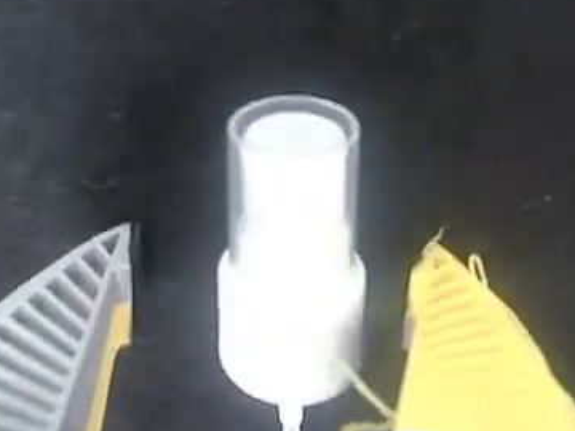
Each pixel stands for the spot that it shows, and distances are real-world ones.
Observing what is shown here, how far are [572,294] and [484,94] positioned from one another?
0.046 m

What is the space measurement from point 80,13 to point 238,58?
0.94 inches

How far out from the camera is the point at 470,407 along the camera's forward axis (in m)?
0.094

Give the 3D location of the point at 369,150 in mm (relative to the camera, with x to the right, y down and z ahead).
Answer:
(13, -10, 118)

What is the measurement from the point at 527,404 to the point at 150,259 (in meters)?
0.063

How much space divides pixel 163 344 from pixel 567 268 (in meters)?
0.073

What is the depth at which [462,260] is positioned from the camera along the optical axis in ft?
0.438

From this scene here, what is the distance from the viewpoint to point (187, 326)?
0.132m

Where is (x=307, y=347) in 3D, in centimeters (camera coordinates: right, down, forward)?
(0.3, 2.0, 11.6)

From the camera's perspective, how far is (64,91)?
4.13 inches

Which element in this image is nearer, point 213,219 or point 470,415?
point 470,415

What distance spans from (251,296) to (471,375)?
0.033m

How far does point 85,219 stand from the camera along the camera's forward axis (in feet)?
0.388

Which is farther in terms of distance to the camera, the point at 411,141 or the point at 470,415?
the point at 411,141

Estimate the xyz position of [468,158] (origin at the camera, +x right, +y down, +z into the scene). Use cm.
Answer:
(2.9, -0.9, 12.1)

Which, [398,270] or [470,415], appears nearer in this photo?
[470,415]

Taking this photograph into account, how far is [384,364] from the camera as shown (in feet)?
0.479

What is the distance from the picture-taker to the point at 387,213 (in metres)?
0.125

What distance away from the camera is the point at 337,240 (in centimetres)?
11.0

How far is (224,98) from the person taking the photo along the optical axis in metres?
0.109
